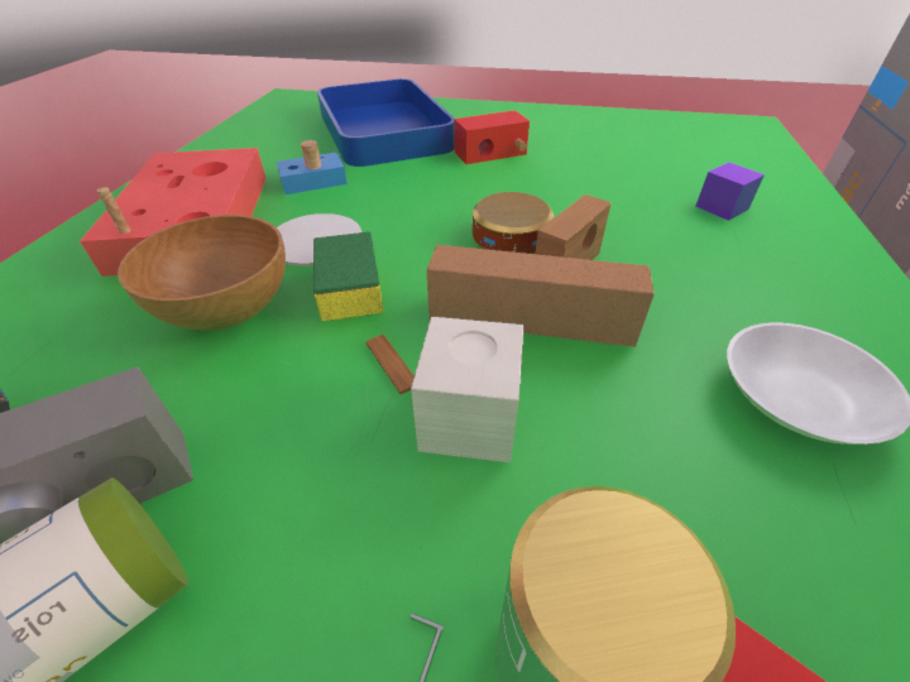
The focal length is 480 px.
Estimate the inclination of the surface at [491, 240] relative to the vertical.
0°
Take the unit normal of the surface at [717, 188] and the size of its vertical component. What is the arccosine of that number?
90°
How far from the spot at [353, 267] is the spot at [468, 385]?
0.20m
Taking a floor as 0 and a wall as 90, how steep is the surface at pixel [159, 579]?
78°
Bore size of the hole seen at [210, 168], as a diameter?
0.04m
